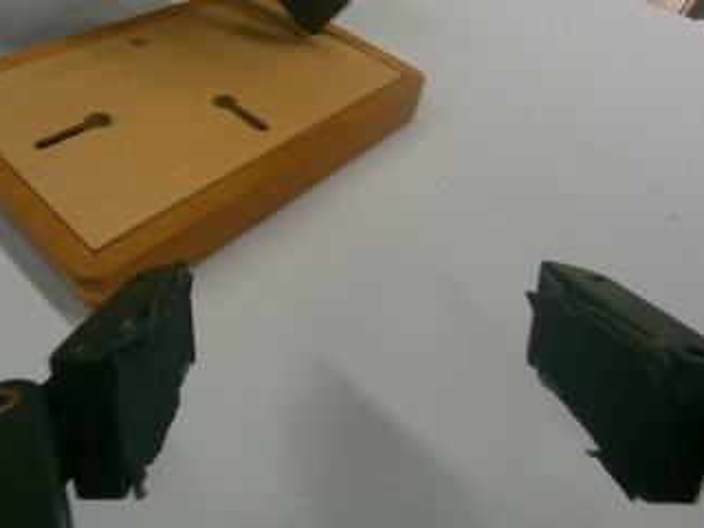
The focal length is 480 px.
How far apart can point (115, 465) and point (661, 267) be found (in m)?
0.203

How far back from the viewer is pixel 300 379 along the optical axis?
0.144m

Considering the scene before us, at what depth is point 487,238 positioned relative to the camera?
19.0 cm

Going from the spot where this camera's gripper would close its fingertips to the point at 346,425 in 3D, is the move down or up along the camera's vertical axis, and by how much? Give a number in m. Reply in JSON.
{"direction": "down", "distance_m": 0.040}

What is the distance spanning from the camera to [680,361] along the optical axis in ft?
0.218

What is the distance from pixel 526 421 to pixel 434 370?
0.099 ft

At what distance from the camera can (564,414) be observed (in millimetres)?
150

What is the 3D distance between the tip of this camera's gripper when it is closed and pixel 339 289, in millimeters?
54

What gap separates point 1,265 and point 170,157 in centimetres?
6.7

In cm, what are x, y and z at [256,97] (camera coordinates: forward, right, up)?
(19.1, -3.9, 6.7)

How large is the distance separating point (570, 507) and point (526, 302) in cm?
6.6

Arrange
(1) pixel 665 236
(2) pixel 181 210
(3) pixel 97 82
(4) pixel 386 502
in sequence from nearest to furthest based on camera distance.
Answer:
(4) pixel 386 502
(2) pixel 181 210
(3) pixel 97 82
(1) pixel 665 236

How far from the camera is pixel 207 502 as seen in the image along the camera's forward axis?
0.119m

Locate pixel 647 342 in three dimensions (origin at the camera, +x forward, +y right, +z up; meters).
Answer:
(0.071, 0.042, -0.011)

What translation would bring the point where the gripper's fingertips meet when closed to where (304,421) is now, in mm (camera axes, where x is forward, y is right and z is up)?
(23, -15, -39)

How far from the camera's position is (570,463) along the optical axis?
0.460ft

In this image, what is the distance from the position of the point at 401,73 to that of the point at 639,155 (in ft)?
0.406

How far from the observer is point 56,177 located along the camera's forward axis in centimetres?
14.9

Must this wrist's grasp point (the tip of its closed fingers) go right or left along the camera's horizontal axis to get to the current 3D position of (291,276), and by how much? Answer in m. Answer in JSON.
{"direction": "left", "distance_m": 0.023}

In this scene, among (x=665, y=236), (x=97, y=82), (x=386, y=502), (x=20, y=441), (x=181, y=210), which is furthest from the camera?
(x=665, y=236)

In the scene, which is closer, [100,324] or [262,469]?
[100,324]

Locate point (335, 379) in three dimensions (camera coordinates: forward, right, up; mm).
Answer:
(146, -5, -35)

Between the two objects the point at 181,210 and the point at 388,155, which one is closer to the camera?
the point at 181,210

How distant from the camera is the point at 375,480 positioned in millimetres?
129

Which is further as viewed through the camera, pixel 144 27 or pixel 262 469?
pixel 144 27

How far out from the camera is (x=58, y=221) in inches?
5.47

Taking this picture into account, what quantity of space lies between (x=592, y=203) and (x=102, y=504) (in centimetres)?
21.0
